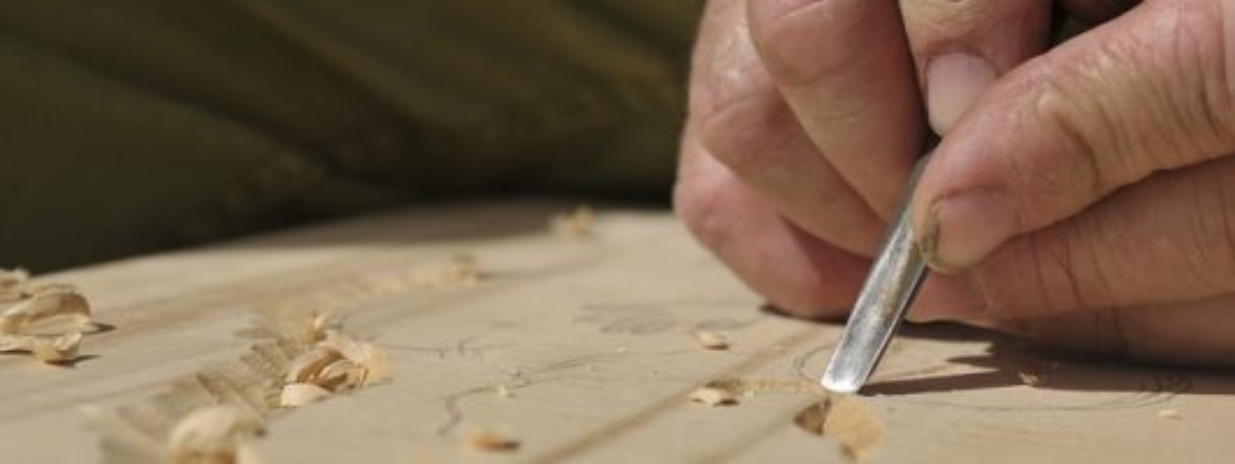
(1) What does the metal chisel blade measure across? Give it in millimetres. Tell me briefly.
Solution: 7 mm wide.
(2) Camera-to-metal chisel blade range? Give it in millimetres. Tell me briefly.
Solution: The camera is 380 mm from the metal chisel blade.
